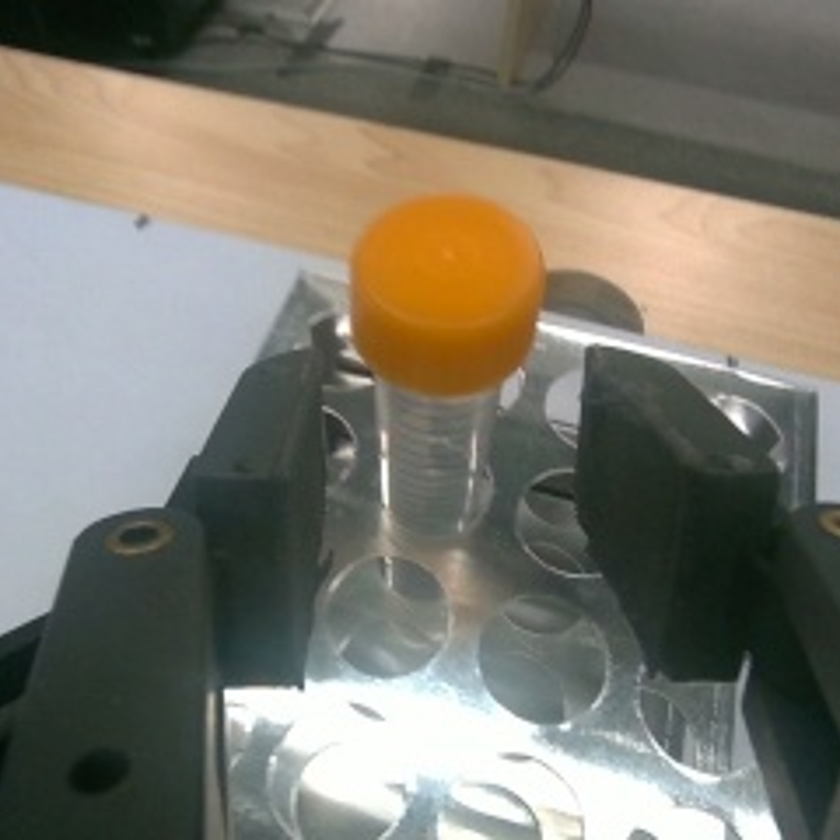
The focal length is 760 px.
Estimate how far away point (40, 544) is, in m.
0.199
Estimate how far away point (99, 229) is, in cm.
26.3
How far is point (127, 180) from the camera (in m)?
0.309
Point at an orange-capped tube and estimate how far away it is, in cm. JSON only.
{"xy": [446, 260], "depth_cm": 8.1}
